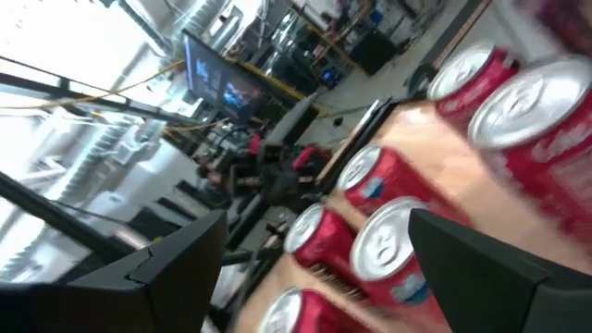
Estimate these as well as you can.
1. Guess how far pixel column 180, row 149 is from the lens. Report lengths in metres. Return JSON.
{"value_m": 4.81}
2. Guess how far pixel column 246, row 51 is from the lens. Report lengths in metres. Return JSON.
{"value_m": 5.02}
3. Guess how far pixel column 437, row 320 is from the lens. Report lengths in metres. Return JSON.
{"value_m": 0.15}
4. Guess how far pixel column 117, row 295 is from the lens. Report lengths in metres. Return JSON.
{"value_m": 0.05}
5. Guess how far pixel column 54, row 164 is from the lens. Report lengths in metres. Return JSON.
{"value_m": 4.16}
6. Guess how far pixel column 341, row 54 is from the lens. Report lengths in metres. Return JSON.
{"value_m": 5.06}
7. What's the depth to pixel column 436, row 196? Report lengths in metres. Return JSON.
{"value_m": 0.27}
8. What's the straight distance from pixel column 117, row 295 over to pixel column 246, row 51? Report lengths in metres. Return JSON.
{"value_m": 5.40}
